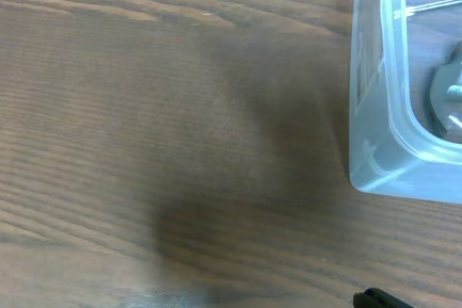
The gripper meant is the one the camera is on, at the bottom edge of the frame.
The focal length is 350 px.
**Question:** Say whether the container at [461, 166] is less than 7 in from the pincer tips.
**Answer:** yes

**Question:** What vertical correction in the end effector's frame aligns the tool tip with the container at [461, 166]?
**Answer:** 0.9 in up

